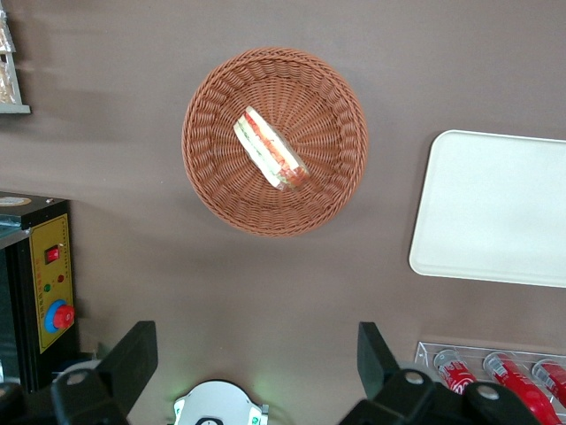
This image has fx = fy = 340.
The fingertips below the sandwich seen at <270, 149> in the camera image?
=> Yes.
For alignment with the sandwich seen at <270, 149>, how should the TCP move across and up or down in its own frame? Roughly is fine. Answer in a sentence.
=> The alignment correction needed for the sandwich seen at <270, 149> in gripper coordinates is 1 centimeter to the left and 9 centimeters up.
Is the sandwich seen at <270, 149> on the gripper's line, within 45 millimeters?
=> no
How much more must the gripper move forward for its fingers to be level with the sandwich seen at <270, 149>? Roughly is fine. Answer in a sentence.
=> Ignoring sideways offset, the sandwich seen at <270, 149> is ahead of the fingertips along the gripper's pointing direction by 35 centimeters.
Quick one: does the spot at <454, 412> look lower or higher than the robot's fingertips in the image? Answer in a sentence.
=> In the image, the spot at <454, 412> appears lower than the robot's fingertips.
